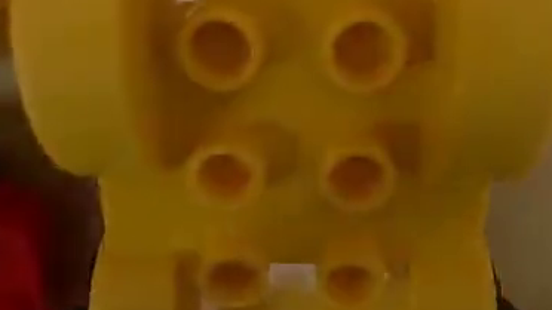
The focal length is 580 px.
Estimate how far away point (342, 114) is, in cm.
6.4
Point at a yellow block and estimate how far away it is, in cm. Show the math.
Position in the image: (296, 25)
Endpoints: (40, 138), (549, 138)
Apparent span = 549 - 40 = 509 px
Physical span ~ 5.1 cm
Depth = focal length * physical span / apparent span = 580 * 5.1 / 509 = 5.8 cm
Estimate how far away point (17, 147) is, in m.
0.097
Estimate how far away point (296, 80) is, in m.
0.063
